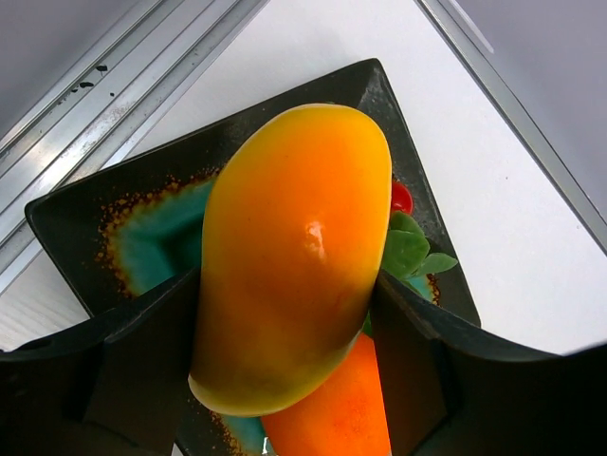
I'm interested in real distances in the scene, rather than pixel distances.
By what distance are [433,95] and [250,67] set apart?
150mm

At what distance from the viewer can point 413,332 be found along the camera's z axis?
9.1 cm

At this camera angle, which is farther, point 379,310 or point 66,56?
point 66,56

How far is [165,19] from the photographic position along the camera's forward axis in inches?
9.21

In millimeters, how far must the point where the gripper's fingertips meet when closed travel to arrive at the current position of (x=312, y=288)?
37

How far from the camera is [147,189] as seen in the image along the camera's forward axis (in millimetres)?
196

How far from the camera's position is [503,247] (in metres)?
0.319

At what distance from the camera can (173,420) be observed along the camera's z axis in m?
0.113

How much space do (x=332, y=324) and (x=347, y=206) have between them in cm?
3.8

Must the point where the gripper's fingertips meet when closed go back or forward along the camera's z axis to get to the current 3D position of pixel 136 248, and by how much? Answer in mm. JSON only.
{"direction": "forward", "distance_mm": 42}

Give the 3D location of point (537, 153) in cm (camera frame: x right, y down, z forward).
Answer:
(21.9, -6.8, 34.4)

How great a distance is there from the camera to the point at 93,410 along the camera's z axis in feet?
0.225

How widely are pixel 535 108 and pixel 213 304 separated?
344 millimetres

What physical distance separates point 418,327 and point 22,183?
20.7 centimetres

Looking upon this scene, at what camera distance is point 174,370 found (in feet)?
0.375

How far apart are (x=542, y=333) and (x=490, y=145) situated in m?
0.176

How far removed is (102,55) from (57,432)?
209 mm

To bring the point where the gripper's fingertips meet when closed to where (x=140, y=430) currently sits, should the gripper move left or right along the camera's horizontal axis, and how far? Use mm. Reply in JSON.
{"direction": "left", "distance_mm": 34}

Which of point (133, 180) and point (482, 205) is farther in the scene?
point (482, 205)

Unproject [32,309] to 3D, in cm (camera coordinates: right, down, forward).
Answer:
(-13.9, 4.2, 18.8)

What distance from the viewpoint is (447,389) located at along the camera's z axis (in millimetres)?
71

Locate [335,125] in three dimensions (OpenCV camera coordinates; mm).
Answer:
(11, -34, 124)

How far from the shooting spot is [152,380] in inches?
3.81

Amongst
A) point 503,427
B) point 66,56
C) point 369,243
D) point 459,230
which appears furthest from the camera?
point 459,230

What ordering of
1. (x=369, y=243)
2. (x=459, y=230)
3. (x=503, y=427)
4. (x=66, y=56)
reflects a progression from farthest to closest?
(x=459, y=230) > (x=66, y=56) > (x=369, y=243) > (x=503, y=427)

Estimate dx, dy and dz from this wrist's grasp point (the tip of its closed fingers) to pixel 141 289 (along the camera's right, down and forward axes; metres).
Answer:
(-0.078, 0.015, 0.042)
